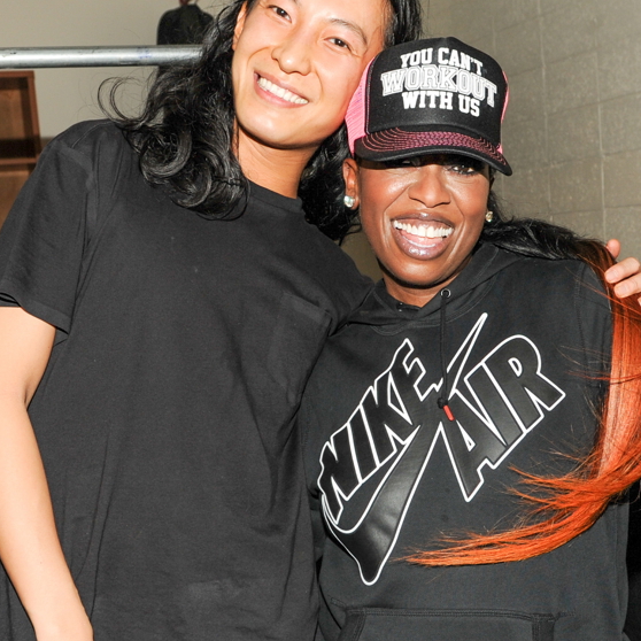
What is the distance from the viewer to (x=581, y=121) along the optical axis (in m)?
4.18

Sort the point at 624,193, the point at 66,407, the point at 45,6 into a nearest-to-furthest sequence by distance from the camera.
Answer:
1. the point at 66,407
2. the point at 624,193
3. the point at 45,6

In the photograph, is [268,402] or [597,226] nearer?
[268,402]

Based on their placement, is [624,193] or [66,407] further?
[624,193]

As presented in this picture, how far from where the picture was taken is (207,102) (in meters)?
1.39

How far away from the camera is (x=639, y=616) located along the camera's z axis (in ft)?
9.61

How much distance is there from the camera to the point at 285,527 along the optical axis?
1.20 meters

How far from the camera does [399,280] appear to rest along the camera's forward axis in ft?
4.46

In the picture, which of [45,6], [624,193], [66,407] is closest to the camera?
[66,407]

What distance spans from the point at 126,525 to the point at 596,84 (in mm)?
3505

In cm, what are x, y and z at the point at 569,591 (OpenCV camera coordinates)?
(30, 33, 113)

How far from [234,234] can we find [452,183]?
32cm

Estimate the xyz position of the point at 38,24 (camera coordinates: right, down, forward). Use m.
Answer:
(-1.54, -1.62, 5.36)

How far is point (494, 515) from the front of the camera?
3.80 ft

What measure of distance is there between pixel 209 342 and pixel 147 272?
112 millimetres

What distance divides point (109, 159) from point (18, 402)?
323 mm

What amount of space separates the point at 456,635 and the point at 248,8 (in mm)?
920

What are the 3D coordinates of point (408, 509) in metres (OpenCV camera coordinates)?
(0.11, 0.24, 1.19)

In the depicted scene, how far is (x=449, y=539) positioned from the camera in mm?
1154

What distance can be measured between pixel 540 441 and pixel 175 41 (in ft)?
12.1

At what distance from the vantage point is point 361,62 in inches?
53.3

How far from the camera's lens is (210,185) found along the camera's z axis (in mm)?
1244

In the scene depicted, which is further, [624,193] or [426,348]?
[624,193]
